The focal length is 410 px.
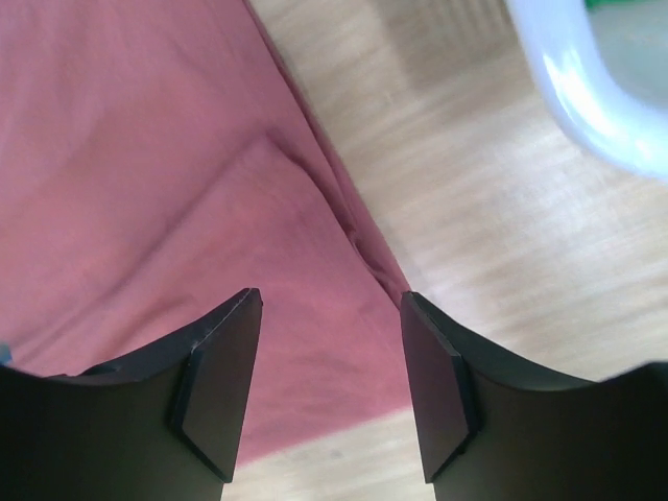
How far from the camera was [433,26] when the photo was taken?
0.180 m

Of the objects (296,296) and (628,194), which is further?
(296,296)

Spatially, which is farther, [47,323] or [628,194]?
[47,323]

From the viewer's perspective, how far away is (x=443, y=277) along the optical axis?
0.220m

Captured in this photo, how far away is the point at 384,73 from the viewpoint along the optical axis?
0.190 m

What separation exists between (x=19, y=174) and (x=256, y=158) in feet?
0.490

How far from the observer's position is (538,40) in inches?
3.53

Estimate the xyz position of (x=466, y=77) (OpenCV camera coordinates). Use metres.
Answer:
(0.060, -0.079, 0.185)

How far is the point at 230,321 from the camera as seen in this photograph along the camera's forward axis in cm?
10.8

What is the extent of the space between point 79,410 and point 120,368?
26 mm

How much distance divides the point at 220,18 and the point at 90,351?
22.9 cm

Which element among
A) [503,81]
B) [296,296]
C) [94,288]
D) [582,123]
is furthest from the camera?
[94,288]

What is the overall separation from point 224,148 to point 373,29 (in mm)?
94

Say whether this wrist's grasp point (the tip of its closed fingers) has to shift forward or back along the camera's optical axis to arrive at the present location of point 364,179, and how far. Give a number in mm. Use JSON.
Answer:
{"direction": "forward", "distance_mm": 59}

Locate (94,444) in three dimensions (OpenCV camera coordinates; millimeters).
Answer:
(-32, 26, 54)

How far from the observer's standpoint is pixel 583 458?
0.150 feet

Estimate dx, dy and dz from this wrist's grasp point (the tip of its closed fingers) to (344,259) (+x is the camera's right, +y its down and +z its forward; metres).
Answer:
(0.008, -0.013, 0.076)

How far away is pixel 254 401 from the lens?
10.61 inches

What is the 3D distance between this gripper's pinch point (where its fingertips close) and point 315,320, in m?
0.096

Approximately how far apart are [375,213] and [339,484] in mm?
197

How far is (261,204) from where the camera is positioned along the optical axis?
0.728 feet

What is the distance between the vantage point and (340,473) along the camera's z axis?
280 millimetres

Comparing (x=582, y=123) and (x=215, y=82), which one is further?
(x=215, y=82)

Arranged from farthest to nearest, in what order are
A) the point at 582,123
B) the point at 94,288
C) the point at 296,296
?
1. the point at 94,288
2. the point at 296,296
3. the point at 582,123

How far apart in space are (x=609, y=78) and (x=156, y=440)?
0.385 feet

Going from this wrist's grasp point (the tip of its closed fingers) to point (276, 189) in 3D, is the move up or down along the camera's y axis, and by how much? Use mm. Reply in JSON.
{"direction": "up", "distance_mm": 50}

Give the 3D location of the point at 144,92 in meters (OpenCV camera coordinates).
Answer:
(-0.100, -0.082, 0.212)
